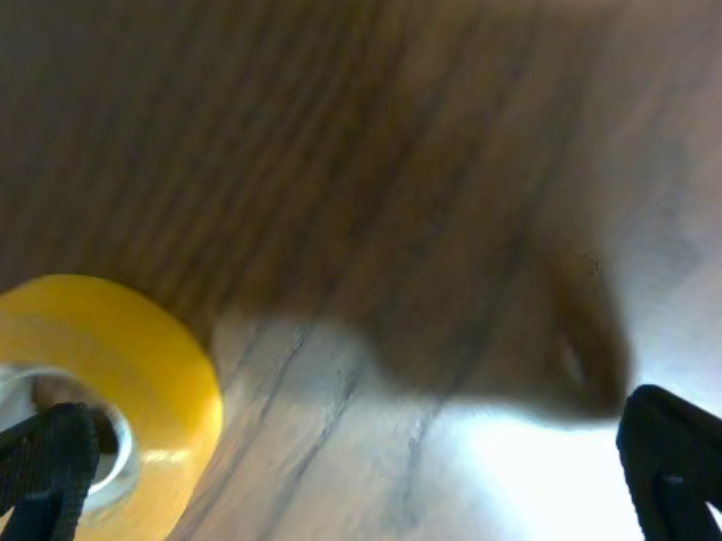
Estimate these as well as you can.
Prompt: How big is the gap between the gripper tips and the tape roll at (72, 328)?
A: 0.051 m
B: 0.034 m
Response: A

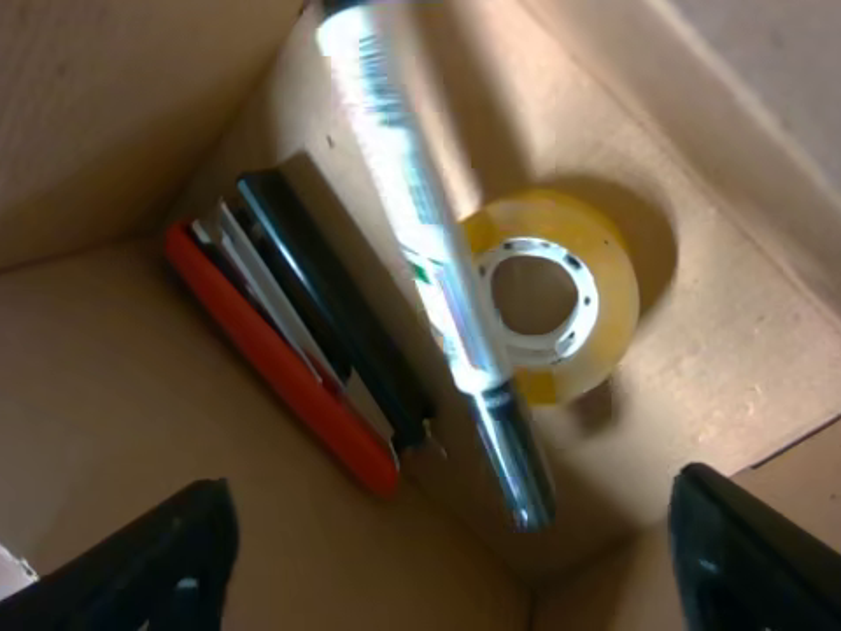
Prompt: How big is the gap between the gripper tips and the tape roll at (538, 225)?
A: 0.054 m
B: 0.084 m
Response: B

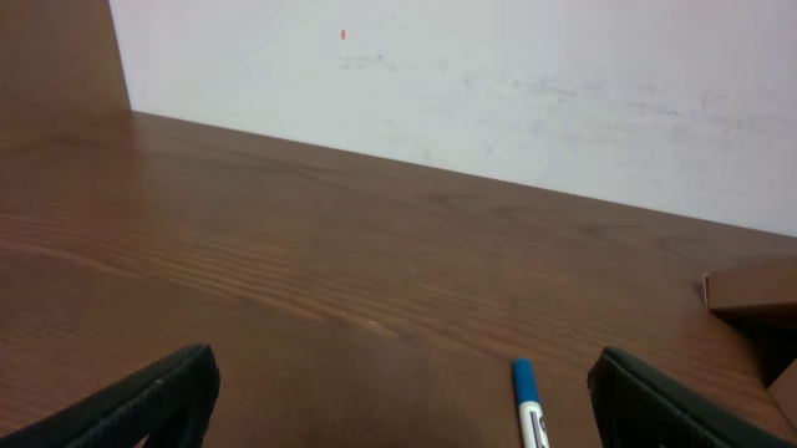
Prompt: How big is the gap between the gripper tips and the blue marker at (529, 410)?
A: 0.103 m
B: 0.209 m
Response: B

